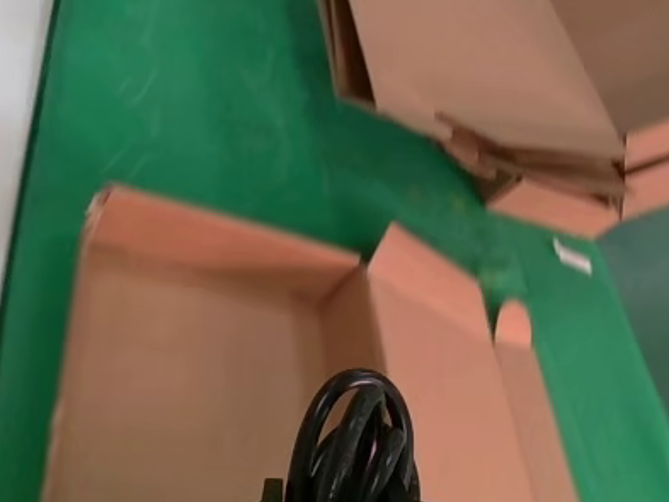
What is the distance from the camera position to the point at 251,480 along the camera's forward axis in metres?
0.37

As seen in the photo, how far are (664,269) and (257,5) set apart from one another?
2489 mm

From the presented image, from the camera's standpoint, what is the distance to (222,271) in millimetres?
439

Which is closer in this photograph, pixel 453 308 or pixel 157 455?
pixel 157 455

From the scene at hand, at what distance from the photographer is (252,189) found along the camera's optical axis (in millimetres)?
506

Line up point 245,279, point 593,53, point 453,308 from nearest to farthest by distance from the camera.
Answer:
point 245,279 < point 453,308 < point 593,53

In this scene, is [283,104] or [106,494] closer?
[106,494]

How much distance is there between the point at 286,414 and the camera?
41.1 centimetres

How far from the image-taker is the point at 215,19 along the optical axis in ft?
1.97

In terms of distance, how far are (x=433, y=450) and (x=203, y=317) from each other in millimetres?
163

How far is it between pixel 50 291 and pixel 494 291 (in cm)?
38.3

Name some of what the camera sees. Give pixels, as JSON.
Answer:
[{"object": "cord", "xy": [348, 475]}]

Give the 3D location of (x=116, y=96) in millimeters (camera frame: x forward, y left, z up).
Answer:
(483, 159, 113)

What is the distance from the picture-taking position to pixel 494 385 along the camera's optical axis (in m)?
0.53

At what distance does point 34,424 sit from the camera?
0.33m

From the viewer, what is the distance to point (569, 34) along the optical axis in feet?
2.14

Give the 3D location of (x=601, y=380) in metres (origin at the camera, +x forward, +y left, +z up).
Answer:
(0.619, -0.247, -0.120)

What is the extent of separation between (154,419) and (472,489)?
0.20 meters
